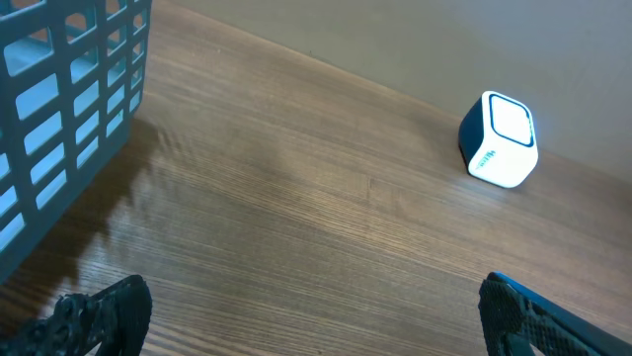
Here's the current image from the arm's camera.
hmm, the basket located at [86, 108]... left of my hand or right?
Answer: It's left for the basket located at [86, 108].
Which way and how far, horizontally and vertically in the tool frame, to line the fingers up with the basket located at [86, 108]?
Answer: Move 13.8 cm to the left and 2.6 cm up.
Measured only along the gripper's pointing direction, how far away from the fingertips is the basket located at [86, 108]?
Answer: I'd say 11.9 cm.
